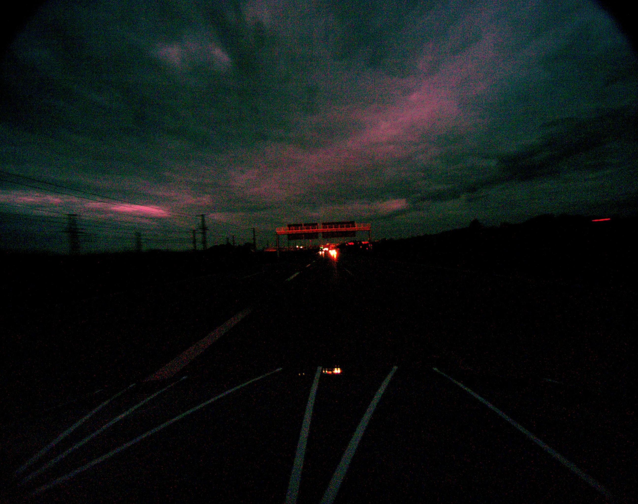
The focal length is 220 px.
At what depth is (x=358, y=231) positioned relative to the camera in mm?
59611

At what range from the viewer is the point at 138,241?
53.6 metres

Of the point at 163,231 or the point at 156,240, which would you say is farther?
the point at 156,240

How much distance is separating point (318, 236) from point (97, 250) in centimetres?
4339

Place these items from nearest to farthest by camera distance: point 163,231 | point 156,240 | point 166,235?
1. point 163,231
2. point 166,235
3. point 156,240

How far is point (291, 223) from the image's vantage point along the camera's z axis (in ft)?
199

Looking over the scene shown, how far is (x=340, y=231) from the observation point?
59.2 m

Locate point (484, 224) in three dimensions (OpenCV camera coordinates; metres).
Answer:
(42.27, -7.74, 57.78)

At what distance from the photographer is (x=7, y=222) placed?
22.9m

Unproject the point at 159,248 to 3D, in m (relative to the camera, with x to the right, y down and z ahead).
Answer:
(-15.19, -0.56, 21.17)

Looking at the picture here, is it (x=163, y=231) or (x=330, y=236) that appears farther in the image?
(x=330, y=236)

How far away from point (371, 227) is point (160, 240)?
171 feet

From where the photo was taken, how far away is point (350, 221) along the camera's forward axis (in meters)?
60.3

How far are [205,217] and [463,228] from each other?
82148 millimetres

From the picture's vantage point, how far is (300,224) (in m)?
60.5

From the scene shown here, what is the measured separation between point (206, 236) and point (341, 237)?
115ft

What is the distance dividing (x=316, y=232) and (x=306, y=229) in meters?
3.02

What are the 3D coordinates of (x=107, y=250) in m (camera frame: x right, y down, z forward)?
(-15.32, -0.26, 16.12)

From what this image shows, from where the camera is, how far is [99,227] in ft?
99.3

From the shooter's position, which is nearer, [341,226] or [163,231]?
[163,231]

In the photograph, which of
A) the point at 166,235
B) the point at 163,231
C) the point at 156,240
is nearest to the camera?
the point at 163,231

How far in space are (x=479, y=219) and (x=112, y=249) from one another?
86.1 metres

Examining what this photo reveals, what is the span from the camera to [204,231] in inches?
2257
